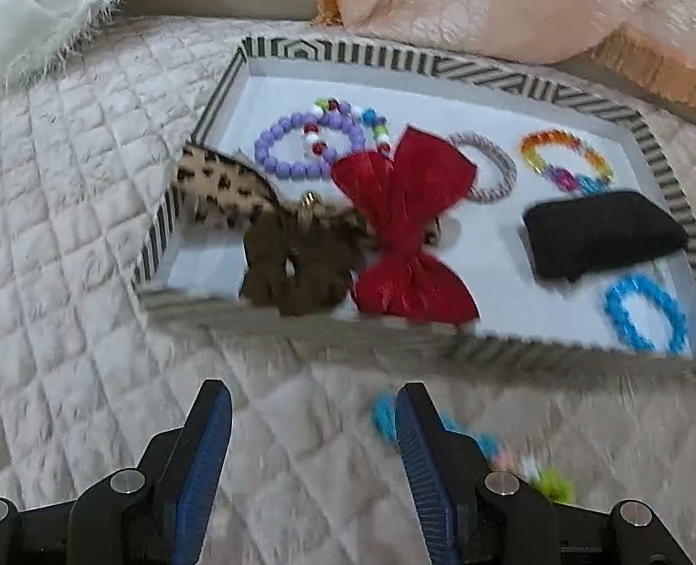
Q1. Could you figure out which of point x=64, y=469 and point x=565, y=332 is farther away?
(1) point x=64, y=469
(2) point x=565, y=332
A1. 2

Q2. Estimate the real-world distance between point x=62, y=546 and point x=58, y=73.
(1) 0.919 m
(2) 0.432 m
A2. 2

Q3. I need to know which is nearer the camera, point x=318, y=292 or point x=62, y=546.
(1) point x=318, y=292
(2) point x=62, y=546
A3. 2

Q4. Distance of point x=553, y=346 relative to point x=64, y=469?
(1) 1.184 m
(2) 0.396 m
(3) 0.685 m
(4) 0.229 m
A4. 4

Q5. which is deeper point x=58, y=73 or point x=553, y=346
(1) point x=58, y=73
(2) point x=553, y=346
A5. 1

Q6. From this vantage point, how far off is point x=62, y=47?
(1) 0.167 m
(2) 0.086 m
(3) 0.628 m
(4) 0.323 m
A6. 4

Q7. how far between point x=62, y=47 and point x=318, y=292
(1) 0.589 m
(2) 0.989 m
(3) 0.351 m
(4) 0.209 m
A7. 3

